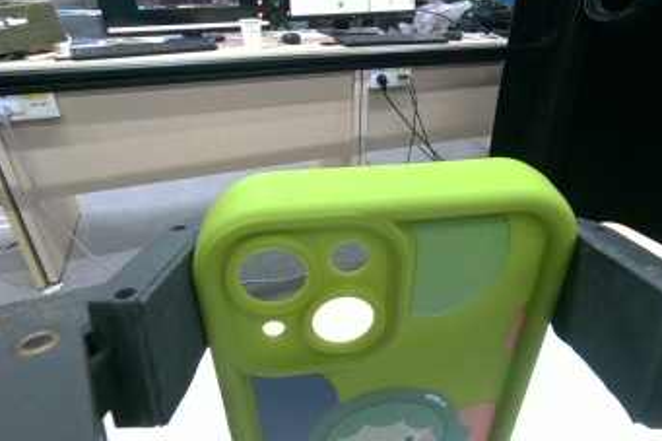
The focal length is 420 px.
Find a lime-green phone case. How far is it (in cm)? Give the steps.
Pixel: (379, 271)
Edge pixels: (198, 299), (556, 299)
Span in pixels = 556 − 198 = 358 px
Physical span ≈ 7.5 cm
Distance from the camera = focal length × physical span / span in pixels = 420 × 7.5 / 358 = 8.8 cm
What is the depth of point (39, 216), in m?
1.46
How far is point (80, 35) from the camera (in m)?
1.53
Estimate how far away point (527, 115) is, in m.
1.36
